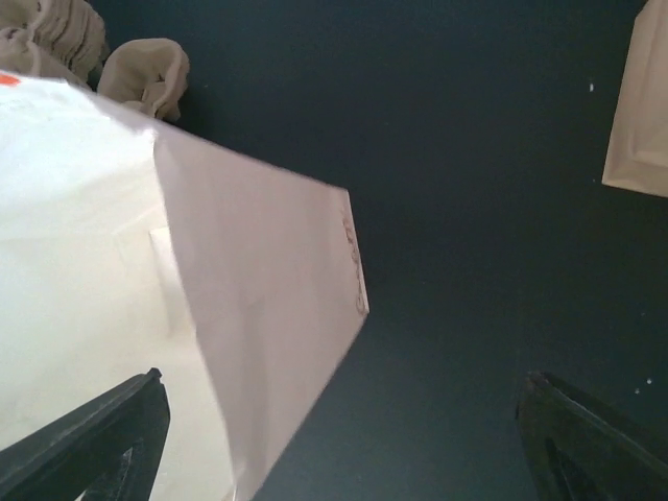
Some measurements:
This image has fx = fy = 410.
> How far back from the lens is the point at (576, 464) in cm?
Roughly 7.6 cm
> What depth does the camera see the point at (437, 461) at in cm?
Roughly 36.9 cm
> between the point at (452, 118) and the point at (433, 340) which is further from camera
The point at (452, 118)
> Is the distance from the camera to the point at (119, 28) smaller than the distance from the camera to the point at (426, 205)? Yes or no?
No
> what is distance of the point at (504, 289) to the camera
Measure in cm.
Roughly 40.0 cm
